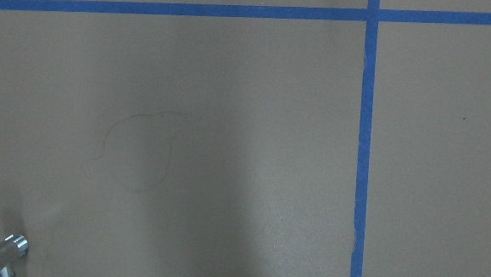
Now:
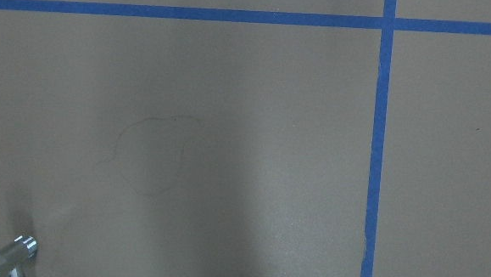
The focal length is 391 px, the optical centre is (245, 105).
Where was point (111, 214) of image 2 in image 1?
[101, 211]
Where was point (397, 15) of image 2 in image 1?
[381, 7]
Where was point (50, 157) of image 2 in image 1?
[39, 156]
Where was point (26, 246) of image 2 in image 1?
[17, 245]
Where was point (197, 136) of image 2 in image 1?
[185, 131]
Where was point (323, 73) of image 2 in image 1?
[309, 66]
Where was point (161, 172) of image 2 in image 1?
[150, 168]
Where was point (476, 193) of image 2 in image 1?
[464, 182]
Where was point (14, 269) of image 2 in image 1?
[4, 268]
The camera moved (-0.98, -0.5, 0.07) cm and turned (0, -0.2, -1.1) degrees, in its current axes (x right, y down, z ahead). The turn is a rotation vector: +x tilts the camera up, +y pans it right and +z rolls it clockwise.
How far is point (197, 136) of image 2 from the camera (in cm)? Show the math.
In image 1: (185, 131)
Lens distortion: small
Corrected for the turn = (185, 131) rotated by (0, 0.2, 1.1) degrees = (186, 130)
Disparity in x = 186 − 197 = -11 px
Pixels from centre = 186 − 245 = -59 px
Depth = (focal length × move right − pixels from centre × move ahead) ÷ disparity = (391 × (-0.98) − (-59) × 0.07) ÷ (-11) = (-383.18 − (-4.13)) ÷ (-11) = -379.05 ÷ (-11) = 34.5 cm
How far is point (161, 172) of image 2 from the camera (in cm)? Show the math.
In image 1: (150, 168)
Lens distortion: small
Corrected for the turn = (150, 168) rotated by (0, 0.2, 1.1) degrees = (150, 166)
Disparity in x = 150 − 161 = -11 px
Pixels from centre = 150 − 245 = -95 px
Depth = (focal length × move right − pixels from centre × move ahead) ÷ disparity = (391 × (-0.98) − (-95) × 0.07) ÷ (-11) = (-383.18 − (-6.65)) ÷ (-11) = -376.53 ÷ (-11) = 34.2 cm
